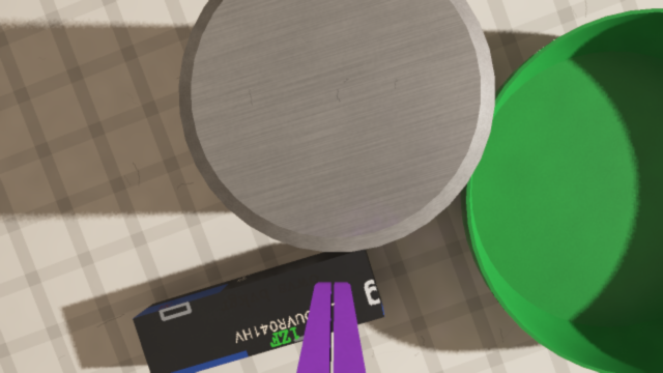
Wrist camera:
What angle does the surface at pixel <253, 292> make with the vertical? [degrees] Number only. 90
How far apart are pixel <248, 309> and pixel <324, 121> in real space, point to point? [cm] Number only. 11.4
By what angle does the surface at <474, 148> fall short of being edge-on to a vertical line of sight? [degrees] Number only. 46
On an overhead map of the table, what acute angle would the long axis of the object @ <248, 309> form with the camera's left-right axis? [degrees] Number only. 17
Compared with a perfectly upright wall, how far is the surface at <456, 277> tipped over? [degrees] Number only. 90
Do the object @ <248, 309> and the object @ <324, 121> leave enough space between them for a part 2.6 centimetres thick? Nope
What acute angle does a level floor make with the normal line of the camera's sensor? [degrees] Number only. 86
